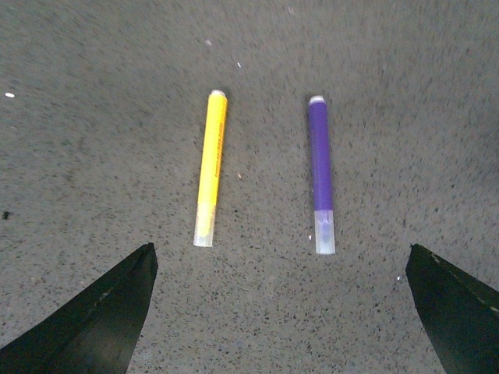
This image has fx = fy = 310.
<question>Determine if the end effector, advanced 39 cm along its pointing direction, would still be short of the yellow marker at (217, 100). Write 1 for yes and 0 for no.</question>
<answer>0</answer>
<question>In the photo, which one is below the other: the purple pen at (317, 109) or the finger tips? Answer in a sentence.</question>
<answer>The finger tips appear below the purple pen at (317, 109) in the photo.</answer>
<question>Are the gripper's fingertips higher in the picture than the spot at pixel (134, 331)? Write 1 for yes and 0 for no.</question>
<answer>1.</answer>
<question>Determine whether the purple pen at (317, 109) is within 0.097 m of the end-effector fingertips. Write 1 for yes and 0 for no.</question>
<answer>0</answer>
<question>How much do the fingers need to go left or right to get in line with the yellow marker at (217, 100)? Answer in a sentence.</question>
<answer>To be in line with the yellow marker at (217, 100), the fingertips should slide 3.5 cm left.</answer>
